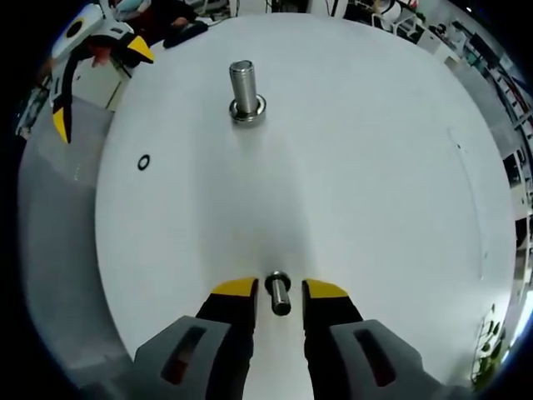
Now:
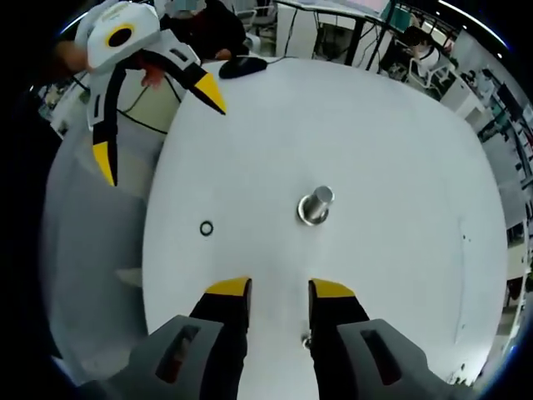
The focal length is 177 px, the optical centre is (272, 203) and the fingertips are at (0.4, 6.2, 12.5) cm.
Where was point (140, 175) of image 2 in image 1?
[94, 147]
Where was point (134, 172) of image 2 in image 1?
[88, 145]
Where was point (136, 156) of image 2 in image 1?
[90, 133]
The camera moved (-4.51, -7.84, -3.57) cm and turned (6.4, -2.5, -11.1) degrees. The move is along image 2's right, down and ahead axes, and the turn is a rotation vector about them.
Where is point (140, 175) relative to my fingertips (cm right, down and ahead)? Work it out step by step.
Same point in image 1: (94, 147)
Lens distortion: too large to triangulate
Depth ≈ 21.9 cm
Right of the camera ≈ -20.9 cm
Down from the camera ≈ -4.5 cm
From the fingertips = (right, down, depth) - fingertips = (-20.9, -4.5, 21.9) - (0.4, 6.2, 12.5) = (-21.3, -10.7, 9.4) cm
Between the fingers? no
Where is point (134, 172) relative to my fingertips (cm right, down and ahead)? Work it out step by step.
Same point in image 1: (88, 145)
Lens distortion: too large to triangulate
Depth ≈ 20.8 cm
Right of the camera ≈ -21.3 cm
Down from the camera ≈ -4.9 cm
From the fingertips = (right, down, depth) - fingertips = (-21.3, -4.9, 20.8) - (0.4, 6.2, 12.5) = (-21.7, -11.1, 8.3) cm
Between the fingers? no
